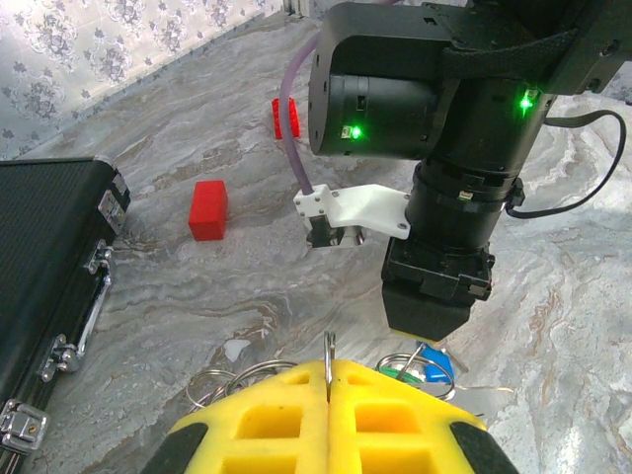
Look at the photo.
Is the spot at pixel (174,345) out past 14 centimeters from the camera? Yep
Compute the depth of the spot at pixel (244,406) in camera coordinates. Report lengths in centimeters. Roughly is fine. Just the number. 7
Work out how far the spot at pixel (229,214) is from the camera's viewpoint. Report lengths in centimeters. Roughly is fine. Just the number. 42
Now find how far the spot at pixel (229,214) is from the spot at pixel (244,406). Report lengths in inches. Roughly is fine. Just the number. 14
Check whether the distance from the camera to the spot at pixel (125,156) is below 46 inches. Yep
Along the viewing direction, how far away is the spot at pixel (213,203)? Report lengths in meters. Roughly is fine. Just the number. 0.39
